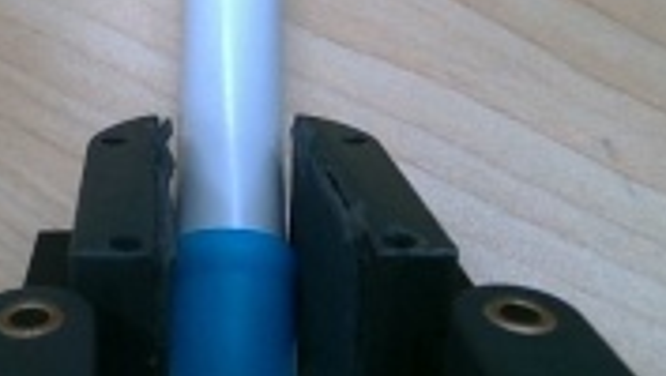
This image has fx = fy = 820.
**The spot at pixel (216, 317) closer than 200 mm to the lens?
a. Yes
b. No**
a

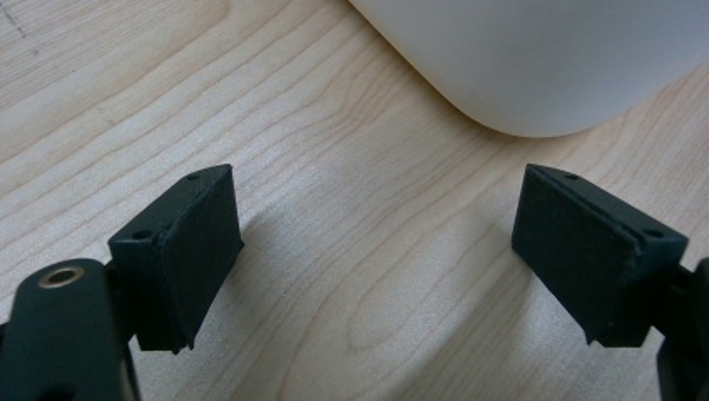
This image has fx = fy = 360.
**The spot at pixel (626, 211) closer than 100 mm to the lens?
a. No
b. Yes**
b

